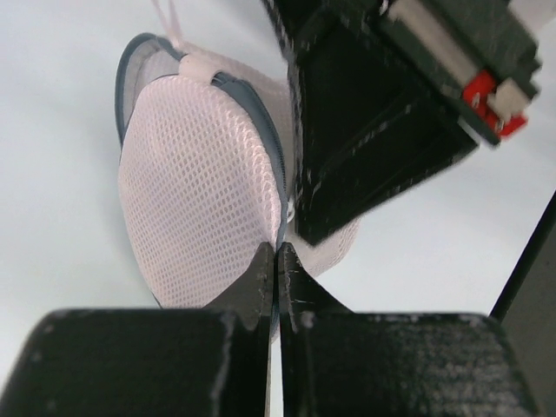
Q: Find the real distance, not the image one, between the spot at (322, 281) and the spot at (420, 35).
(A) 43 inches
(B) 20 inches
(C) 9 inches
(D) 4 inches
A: (C)
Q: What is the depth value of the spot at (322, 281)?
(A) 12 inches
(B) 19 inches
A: (A)
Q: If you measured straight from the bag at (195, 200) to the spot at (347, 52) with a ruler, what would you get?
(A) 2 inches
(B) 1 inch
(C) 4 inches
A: (C)
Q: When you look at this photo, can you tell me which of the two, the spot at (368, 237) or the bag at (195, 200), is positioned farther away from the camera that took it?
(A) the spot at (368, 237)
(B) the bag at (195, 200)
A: (A)
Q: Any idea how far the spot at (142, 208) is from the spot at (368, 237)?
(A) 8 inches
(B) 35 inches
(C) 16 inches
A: (A)
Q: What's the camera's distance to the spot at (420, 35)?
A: 4 inches
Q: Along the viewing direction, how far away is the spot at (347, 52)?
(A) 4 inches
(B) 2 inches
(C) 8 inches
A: (A)
